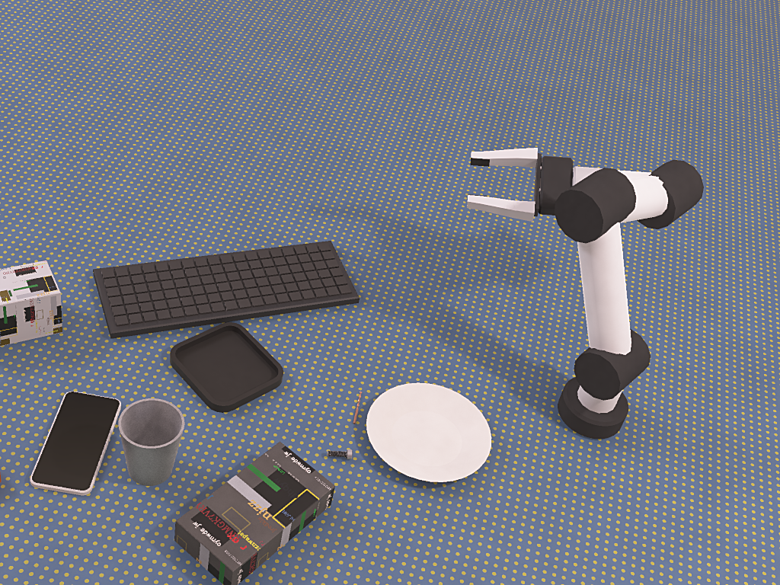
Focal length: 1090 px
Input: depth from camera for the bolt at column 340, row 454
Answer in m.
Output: 1.38
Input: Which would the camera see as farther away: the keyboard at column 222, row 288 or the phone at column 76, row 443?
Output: keyboard
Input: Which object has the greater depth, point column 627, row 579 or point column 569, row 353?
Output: point column 569, row 353
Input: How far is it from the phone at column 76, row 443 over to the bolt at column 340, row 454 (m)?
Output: 0.32
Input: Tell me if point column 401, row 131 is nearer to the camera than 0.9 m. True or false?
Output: false
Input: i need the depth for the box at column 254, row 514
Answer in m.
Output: 1.25
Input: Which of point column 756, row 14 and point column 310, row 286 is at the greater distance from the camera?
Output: point column 756, row 14
